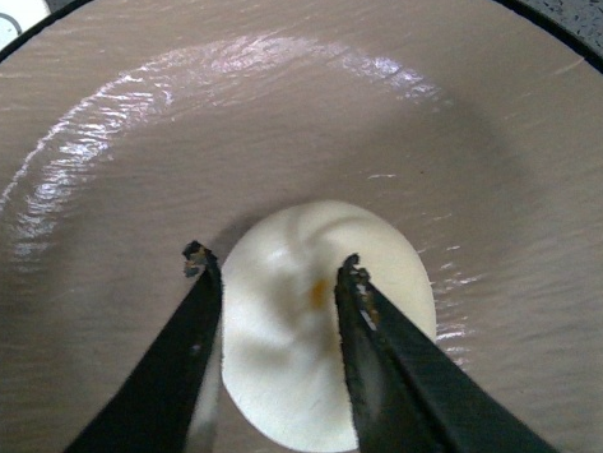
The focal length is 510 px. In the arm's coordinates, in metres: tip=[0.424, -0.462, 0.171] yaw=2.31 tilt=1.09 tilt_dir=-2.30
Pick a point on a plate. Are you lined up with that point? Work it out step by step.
Plate: at (200, 116)
Spot straight below the gripper: (274, 294)
Error right in the image ≈ -0.025 m
Error up in the image ≈ 0.074 m
Image right, in the arm's axes = (cos(yaw), sin(yaw)) = (cos(2.31), sin(2.31)) = (-0.674, 0.739)
Image up, in the arm's axes = (-sin(yaw), cos(yaw)) = (-0.739, -0.674)
Move = error right × image right + error up × image up = -0.025 × (-0.674, 0.739) + 0.074 × (-0.739, -0.674) = (-0.038, -0.068) m
Goal = tip + move = (0.424, -0.462) + (-0.038, -0.068) = (0.386, -0.530) m
Length of the move = √((-0.038)² + (-0.068)²) = 0.078 m
Lined up (within 0.02 m)? 0.078 ≥ 0.02, so no
